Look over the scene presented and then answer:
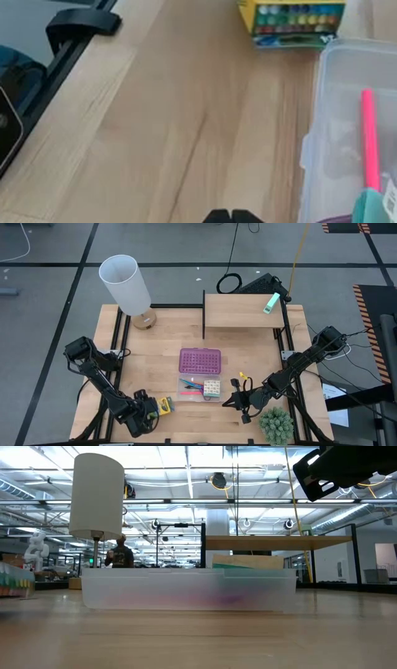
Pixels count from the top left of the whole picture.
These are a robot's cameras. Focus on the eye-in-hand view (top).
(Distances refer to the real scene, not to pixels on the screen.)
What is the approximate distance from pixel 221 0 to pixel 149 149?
0.620 feet

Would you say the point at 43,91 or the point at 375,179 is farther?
the point at 43,91

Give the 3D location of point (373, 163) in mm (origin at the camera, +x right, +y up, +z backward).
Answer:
(107, -32, -266)

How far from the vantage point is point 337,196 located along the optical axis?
25.4cm

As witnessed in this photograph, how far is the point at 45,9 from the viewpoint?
1930 mm

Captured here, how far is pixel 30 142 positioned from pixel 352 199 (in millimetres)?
209

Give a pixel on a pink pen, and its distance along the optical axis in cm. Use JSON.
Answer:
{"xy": [370, 128], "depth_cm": 28.6}

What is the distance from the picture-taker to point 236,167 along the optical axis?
0.272 metres

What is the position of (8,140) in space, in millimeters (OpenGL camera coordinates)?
(-119, -18, -266)

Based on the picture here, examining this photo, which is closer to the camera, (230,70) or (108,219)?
(108,219)

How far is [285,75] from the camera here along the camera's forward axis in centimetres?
33.6

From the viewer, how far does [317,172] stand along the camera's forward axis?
0.267 metres

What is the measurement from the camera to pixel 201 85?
32.7cm

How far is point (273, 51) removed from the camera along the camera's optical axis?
0.358 meters

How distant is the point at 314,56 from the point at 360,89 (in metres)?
0.050

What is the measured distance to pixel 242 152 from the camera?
0.921ft

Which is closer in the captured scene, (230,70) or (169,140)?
(169,140)

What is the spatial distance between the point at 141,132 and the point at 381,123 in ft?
0.533
